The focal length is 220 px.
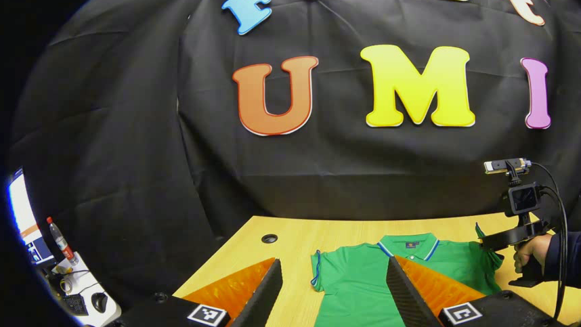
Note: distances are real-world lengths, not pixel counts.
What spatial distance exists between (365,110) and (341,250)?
46.2 cm

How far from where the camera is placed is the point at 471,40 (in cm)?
40.3

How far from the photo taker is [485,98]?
43.4 centimetres

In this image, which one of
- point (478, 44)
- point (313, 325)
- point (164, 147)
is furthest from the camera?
point (164, 147)

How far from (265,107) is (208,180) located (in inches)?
15.59

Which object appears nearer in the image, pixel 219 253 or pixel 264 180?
pixel 219 253

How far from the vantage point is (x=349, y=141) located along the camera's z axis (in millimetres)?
623

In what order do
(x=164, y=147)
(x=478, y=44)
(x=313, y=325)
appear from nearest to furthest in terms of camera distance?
1. (x=313, y=325)
2. (x=478, y=44)
3. (x=164, y=147)

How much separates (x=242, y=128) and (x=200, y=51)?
0.41 metres

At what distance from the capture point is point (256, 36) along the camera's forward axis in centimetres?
67.0

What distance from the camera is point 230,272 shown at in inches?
19.47

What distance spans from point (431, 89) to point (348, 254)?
0.59m

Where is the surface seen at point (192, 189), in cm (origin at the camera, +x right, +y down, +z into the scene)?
(-39.8, 10.8, 80.3)

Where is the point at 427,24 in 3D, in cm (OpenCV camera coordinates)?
(40.0, -53.1, 45.6)

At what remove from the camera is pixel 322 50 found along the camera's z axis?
23.94 inches

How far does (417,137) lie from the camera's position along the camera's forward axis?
1.789 feet

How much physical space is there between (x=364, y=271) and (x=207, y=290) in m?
0.46

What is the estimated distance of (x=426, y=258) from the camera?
406 mm

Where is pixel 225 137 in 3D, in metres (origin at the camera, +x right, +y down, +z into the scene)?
(-0.237, -0.105, 0.758)

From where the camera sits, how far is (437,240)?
17.92 inches

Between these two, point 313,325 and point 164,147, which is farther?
point 164,147

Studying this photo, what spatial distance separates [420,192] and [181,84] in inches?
37.56
